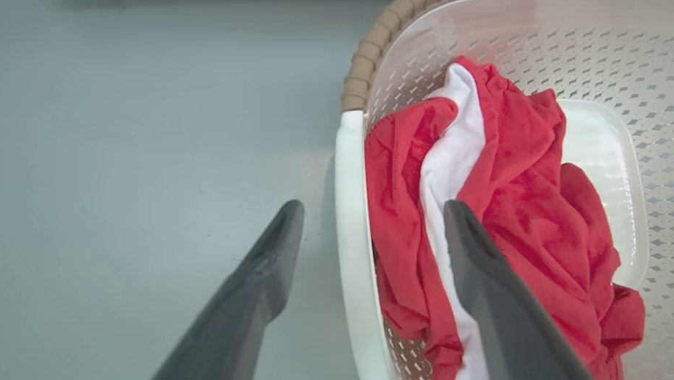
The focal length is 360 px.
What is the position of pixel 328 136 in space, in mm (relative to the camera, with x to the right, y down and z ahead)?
(-6, -43, 295)

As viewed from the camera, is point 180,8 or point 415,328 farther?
point 180,8

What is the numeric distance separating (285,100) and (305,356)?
20.3 centimetres

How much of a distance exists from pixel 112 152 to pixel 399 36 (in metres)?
0.240

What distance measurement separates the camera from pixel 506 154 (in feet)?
0.665

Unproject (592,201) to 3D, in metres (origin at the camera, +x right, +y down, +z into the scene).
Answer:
(0.150, 0.007, 0.194)

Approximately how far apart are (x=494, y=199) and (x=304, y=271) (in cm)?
15.3

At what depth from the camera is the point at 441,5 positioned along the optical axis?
148 millimetres

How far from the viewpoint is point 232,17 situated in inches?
11.73

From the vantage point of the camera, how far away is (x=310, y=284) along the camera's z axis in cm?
27.8

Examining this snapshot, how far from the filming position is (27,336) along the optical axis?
0.866 feet

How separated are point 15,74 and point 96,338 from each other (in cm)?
20.4

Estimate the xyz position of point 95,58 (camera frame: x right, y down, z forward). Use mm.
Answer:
(-183, -100, 287)

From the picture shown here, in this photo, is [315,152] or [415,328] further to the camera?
[315,152]

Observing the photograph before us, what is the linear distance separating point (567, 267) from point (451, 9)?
143mm

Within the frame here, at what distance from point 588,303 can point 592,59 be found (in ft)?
0.537

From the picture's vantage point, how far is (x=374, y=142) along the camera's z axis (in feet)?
0.623

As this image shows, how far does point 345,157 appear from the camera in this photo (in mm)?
130

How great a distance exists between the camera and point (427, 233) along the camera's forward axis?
18.3cm

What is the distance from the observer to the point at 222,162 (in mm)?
290

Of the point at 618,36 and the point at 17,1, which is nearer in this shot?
the point at 618,36
